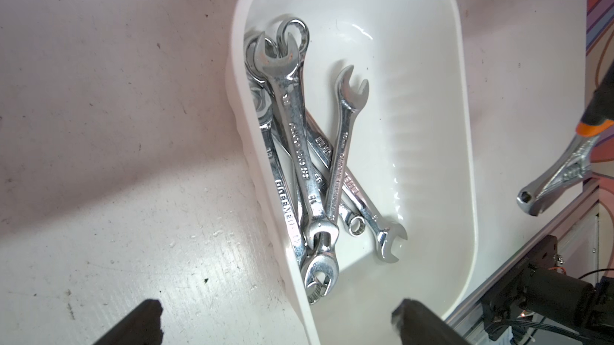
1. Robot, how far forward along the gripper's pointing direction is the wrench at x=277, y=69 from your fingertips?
12.0cm.
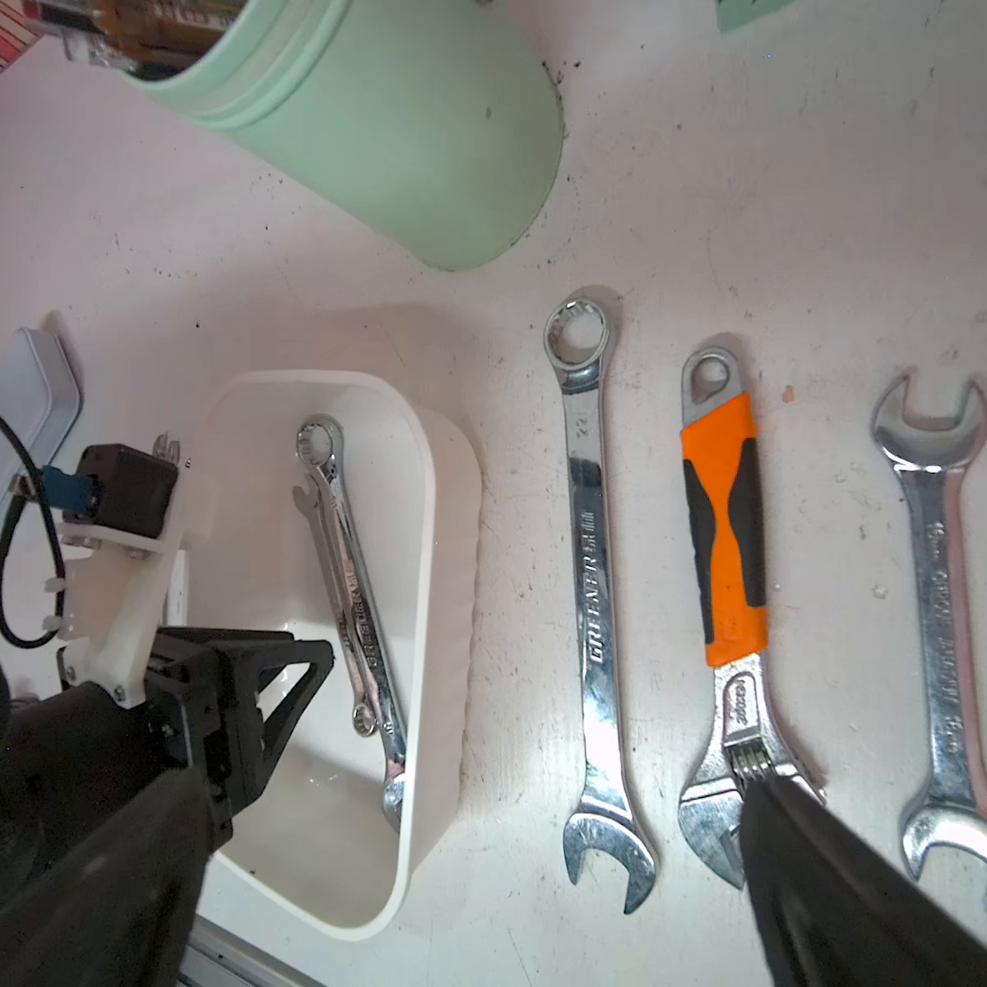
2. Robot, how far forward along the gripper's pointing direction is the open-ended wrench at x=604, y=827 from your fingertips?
10.4cm.
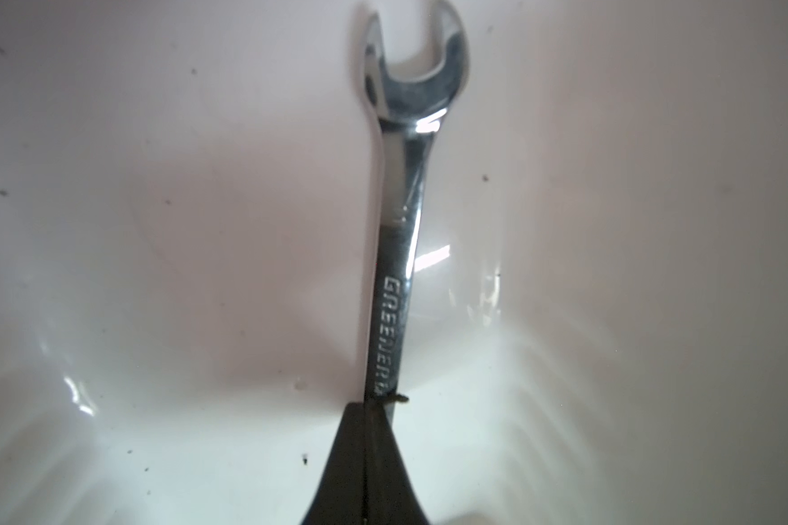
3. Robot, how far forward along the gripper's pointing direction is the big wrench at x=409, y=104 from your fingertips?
0.8cm.
